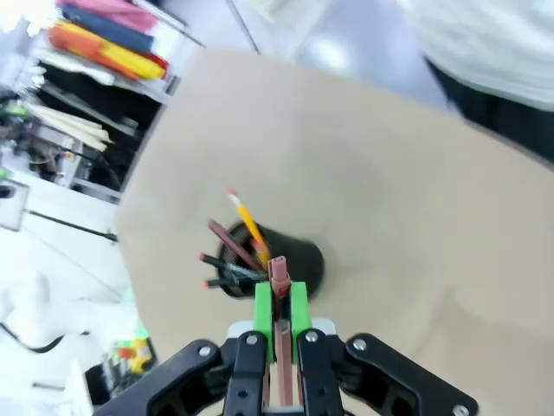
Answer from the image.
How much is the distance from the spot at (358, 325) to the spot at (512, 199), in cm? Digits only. 20.6
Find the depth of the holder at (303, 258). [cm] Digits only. 34.4
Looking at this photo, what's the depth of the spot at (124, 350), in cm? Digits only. 76.2
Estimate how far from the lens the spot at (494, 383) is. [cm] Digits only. 20.7
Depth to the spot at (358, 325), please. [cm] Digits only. 32.0
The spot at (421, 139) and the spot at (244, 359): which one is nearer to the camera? spot at (244, 359)
